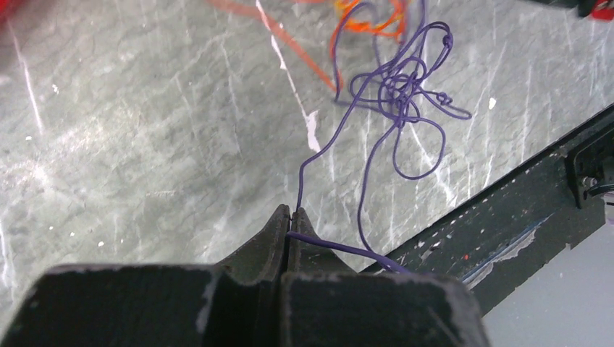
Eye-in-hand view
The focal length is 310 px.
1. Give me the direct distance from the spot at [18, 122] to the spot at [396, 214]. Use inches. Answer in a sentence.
My estimate is 10.0 inches.
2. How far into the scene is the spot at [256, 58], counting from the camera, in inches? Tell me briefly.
7.9 inches.
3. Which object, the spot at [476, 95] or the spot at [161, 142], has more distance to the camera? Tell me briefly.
The spot at [476, 95].
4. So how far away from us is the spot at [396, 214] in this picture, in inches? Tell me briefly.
About 10.3 inches.
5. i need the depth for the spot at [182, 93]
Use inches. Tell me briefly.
Maybe 7.4 inches.
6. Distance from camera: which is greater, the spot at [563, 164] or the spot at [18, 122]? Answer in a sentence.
The more distant is the spot at [563, 164].
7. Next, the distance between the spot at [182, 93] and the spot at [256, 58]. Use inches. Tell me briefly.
Approximately 2.0 inches.
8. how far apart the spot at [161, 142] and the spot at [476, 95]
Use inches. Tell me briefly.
roughly 10.1 inches
